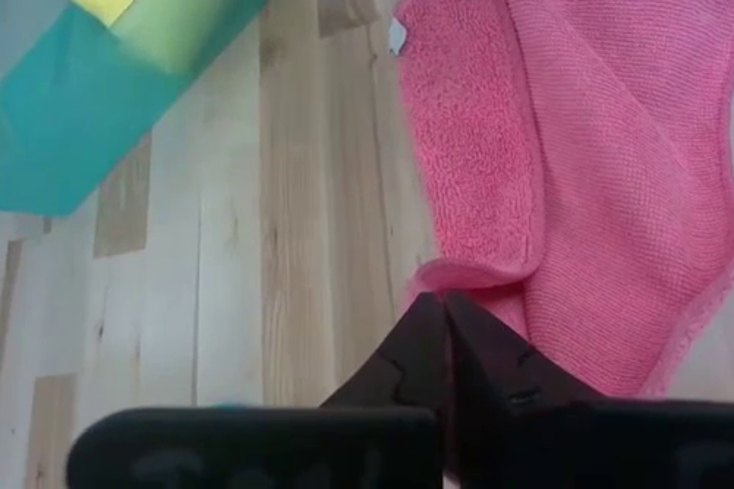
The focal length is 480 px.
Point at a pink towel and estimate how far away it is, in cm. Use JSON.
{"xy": [570, 57], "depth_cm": 20.8}
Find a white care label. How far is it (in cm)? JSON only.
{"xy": [397, 30], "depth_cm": 24.7}
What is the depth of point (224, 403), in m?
0.260
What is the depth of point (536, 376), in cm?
6.6
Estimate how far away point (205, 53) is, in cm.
31.7
